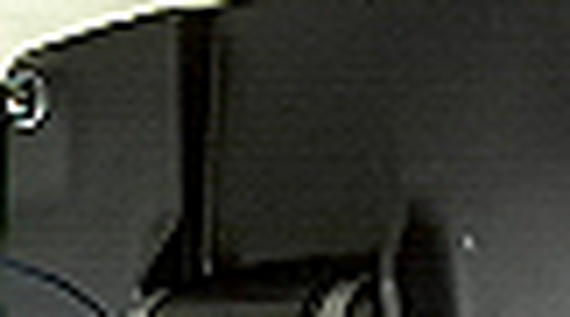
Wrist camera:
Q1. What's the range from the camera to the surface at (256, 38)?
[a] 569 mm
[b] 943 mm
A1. a

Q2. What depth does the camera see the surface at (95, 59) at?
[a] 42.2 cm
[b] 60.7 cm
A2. b

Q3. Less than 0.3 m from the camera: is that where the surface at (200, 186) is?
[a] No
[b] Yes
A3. a

